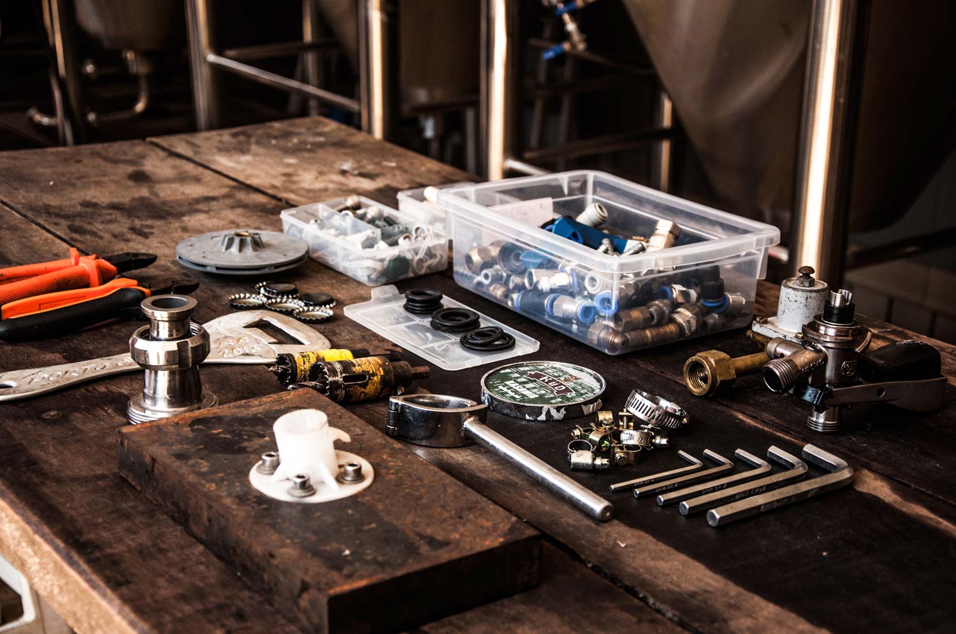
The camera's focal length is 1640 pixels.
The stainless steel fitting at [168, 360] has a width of 0.05 metres.
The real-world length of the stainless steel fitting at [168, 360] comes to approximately 0.09 metres.
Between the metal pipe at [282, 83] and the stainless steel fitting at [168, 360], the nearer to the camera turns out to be the stainless steel fitting.
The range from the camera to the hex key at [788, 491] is 1.15 metres.
